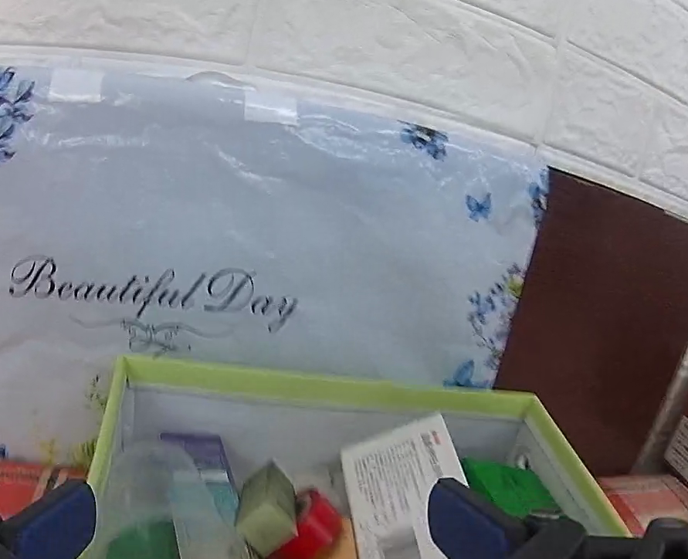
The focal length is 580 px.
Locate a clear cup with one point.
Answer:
(145,494)

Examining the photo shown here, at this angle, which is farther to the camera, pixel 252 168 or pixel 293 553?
pixel 252 168

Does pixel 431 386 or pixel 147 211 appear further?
pixel 431 386

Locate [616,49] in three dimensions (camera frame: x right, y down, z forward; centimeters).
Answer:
(20.4, -17.1, 36.5)

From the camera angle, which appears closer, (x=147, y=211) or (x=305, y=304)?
(x=147, y=211)

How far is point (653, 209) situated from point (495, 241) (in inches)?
5.83

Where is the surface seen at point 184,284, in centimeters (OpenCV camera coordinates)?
(-9.2, 0.2, 32.3)

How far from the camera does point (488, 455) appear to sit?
38.6 cm

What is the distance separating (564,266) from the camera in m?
0.389

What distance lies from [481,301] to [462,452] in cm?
10.5

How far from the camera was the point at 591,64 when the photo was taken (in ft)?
1.199

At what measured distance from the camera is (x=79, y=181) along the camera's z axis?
289 mm

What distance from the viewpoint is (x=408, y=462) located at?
31.1cm

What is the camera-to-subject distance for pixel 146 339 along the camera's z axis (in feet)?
1.080

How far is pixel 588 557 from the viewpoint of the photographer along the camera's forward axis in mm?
84

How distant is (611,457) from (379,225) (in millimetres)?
327

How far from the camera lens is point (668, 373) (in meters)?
0.458

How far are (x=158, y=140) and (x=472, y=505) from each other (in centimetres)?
25.1
